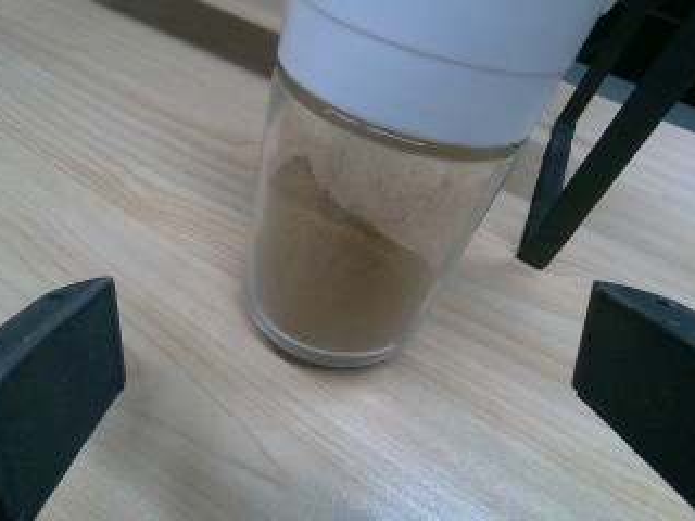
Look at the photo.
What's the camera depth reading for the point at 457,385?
10.0 cm
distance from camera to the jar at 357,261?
7.3 cm
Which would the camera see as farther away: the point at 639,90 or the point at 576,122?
The point at 576,122
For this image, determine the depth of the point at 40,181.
10.9 cm
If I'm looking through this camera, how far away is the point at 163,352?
8.6 cm
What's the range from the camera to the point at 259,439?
8.0 cm
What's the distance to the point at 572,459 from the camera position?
9.5 cm
